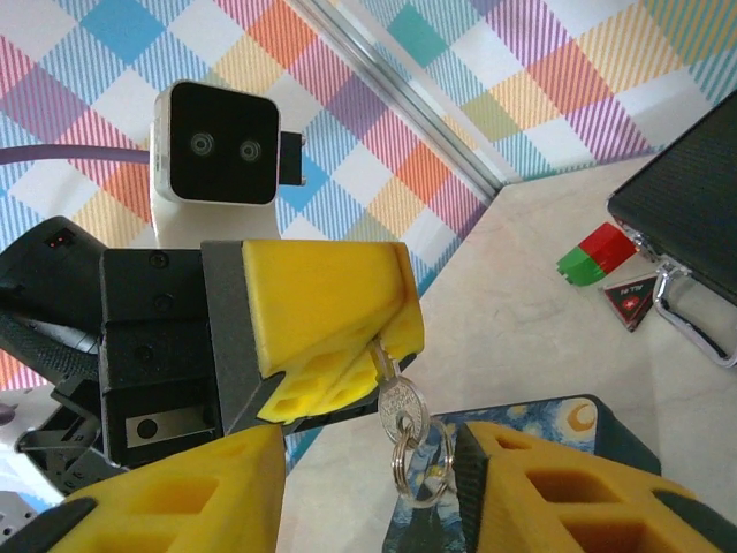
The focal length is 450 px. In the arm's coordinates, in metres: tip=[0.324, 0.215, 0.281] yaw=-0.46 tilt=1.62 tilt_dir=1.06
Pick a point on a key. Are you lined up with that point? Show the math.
Key: pixel (399, 406)
Going straight down, the gripper lands: below the image
Offset right in the image ≈ 0.004 m
Offset up in the image ≈ 0.017 m
Image right, in the arm's axes = (cos(yaw), sin(yaw)) = (cos(-0.46), sin(-0.46)) = (0.896, -0.444)
Image up, in the arm's axes = (-sin(yaw), cos(yaw)) = (0.444, 0.896)
Move = offset right × image right + offset up × image up = 0.004 × (0.896, -0.444) + 0.017 × (0.444, 0.896) = (0.011, 0.013) m
Target = tip + move = (0.324, 0.215) + (0.011, 0.013) = (0.335, 0.228) m
Distance to move = √(0.011² + 0.013²) = 0.017 m
Lined up (within 0.02 m)? 0.017 < 0.02, so yes
